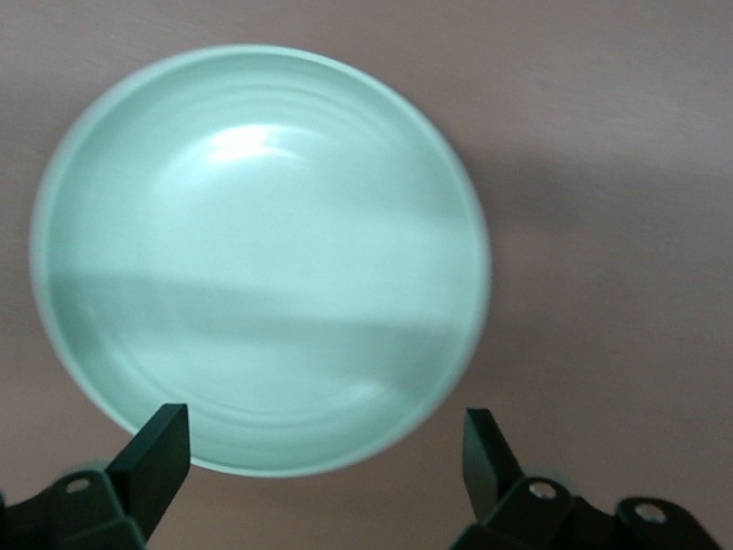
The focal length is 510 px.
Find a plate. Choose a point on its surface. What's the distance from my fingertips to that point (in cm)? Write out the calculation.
Where the fingertips would meet: pixel (326, 440), depth ≈ 16.4 cm
Plate: pixel (259, 237), depth ≈ 24.3 cm
Forward = object depth - fingertip depth = 24.3 - 16.4 = 7.9 cm
Right of the fingertips ≈ -3.7 cm
Down from the fingertips ≈ -6.8 cm
Straight-line distance = √(forward² + right² + down²) = √(7.9² + (-3.7)² + (-6.8)²) = 11.1 cm
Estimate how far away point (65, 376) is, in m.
0.262
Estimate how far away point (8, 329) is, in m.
0.255
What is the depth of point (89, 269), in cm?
23.6
